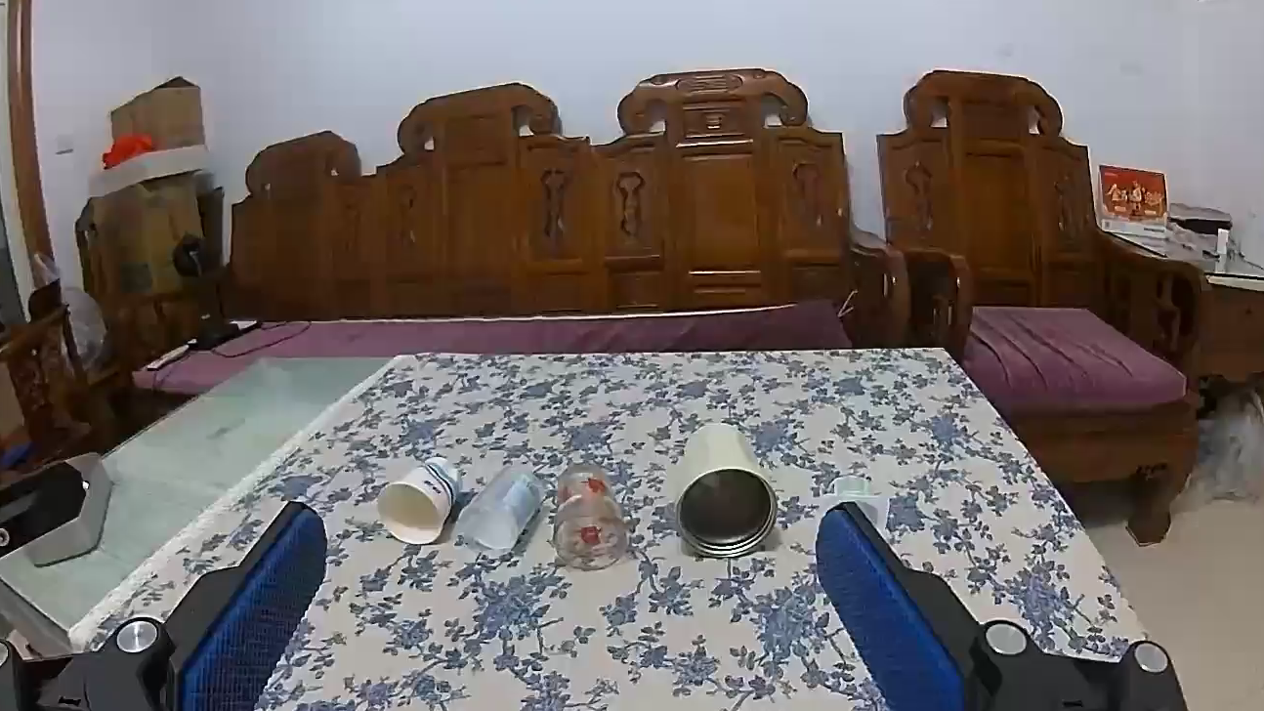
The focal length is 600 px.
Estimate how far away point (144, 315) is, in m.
1.70
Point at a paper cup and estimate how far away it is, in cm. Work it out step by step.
Location: (416, 501)
Edge pixels: (404, 474), (442, 534)
Span in the image = sqrt((442 - 404)^2 + (534 - 474)^2) = 71 px
Actual span ≈ 6.9 cm
Depth = focal length * actual span / span in the image = 600 * 6.9 / 71 = 58.3 cm
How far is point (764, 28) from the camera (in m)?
1.44
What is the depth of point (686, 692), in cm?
36.7
